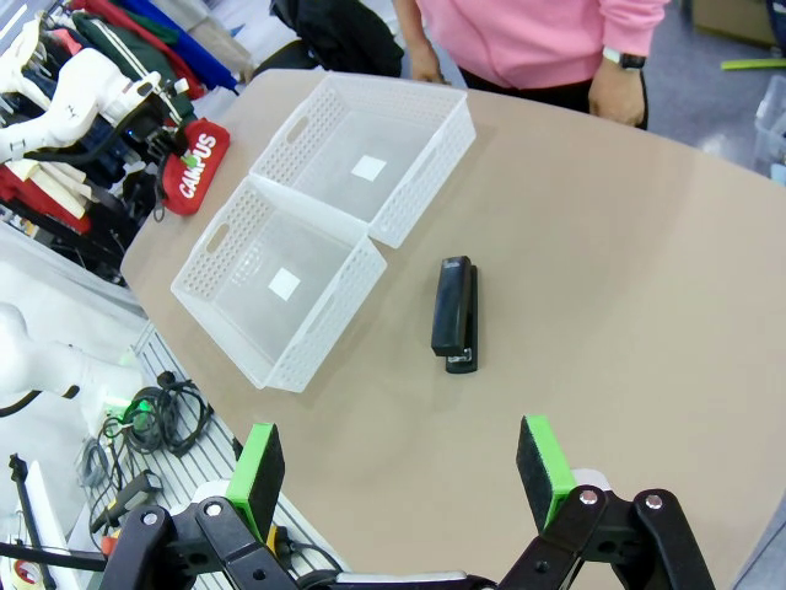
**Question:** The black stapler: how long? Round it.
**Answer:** approximately 0.12 m

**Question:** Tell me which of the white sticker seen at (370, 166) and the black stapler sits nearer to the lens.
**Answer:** the black stapler

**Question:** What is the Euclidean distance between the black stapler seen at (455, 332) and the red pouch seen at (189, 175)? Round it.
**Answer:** approximately 0.68 m

